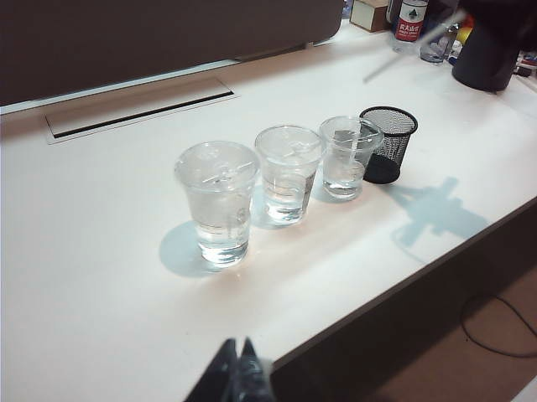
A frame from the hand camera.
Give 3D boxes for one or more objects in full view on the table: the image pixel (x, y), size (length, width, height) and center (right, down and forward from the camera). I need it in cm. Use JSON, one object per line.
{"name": "clear plastic cup", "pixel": [217, 178], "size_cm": [8.6, 7.7, 15.0], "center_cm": [-5.8, 1.6, 47.1]}

